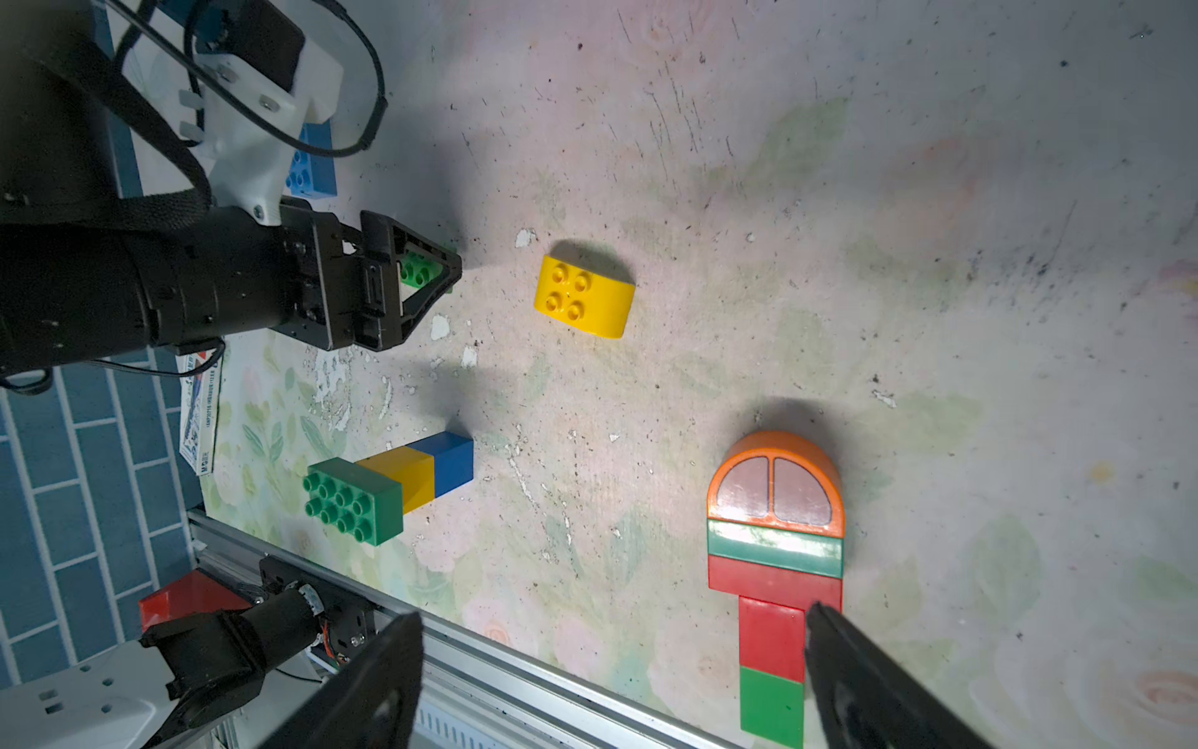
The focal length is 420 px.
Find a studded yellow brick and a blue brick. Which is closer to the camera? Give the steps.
Studded yellow brick: at (584, 300), depth: about 24.7 cm
Blue brick: at (451, 448), depth: about 31.5 cm
Comparison: 24.7 < 31.5
Closer: studded yellow brick
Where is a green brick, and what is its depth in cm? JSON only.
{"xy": [805, 552], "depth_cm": 19.8}
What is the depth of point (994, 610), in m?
0.20
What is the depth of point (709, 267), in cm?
23.1
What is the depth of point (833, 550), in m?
0.19
